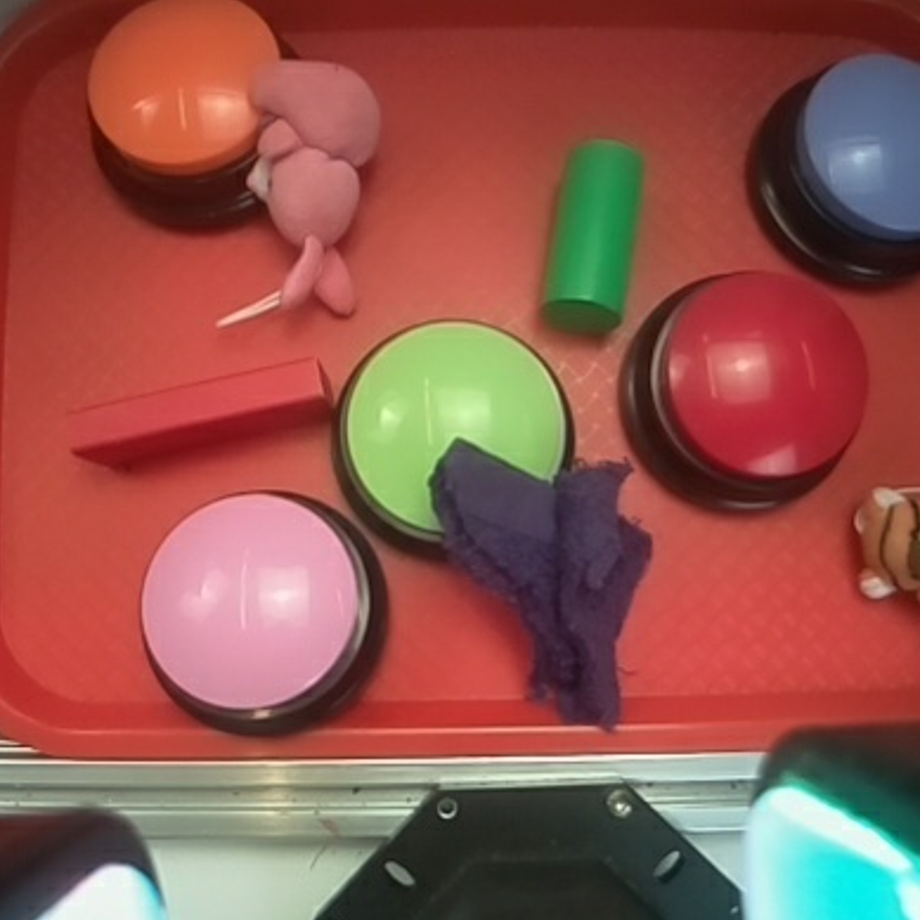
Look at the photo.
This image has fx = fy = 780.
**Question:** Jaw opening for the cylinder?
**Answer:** 1.1 inches

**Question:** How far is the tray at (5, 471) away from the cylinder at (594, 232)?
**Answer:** 9.3 inches

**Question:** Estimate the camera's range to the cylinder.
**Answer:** 10.7 inches

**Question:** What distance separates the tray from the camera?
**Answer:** 11.4 inches

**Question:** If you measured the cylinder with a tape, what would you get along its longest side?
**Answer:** 2.6 inches

